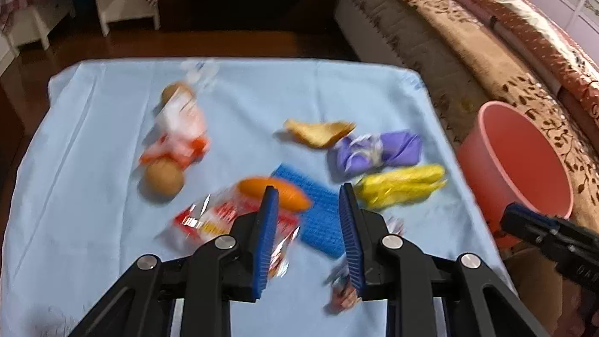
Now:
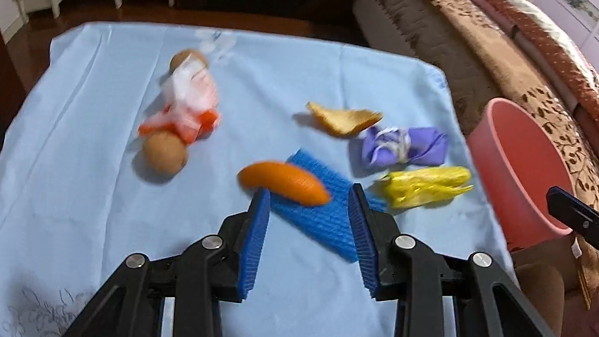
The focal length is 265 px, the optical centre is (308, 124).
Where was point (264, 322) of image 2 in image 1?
[261, 315]
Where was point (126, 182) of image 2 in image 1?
[134, 205]
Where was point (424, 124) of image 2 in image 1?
[398, 127]
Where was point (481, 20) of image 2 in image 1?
[459, 15]
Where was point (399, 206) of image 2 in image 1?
[373, 207]
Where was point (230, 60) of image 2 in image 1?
[214, 87]
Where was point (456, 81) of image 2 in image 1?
[439, 78]
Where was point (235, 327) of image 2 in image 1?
[237, 321]
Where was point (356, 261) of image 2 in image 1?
[338, 258]
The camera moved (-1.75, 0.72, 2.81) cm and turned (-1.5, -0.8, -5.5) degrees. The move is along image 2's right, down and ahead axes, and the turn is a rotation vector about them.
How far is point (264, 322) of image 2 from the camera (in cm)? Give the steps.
Match in image 1: (261, 315)
Lens distortion: too large to triangulate
Depth by eye: about 13.4 cm
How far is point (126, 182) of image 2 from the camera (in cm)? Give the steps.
Match in image 1: (134, 205)
Lens distortion: too large to triangulate
Depth by eye: about 16.7 cm
